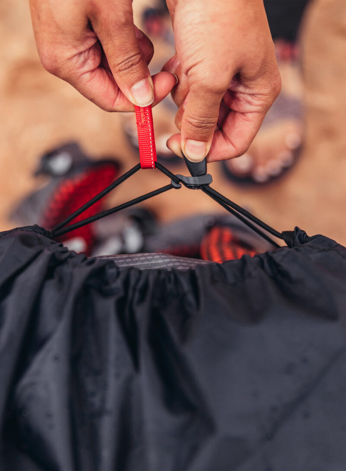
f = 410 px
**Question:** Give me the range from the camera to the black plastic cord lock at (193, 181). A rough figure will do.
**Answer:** It's about 26 centimeters away.

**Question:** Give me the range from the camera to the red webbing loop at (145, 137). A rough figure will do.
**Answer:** It's about 26 centimeters away.

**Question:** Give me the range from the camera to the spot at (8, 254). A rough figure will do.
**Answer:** It's about 21 centimeters away.

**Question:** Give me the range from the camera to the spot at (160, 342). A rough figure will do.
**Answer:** It's about 20 centimeters away.

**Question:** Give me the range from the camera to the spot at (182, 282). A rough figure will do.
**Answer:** It's about 22 centimeters away.

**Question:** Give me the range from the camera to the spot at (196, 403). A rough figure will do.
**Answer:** It's about 19 centimeters away.

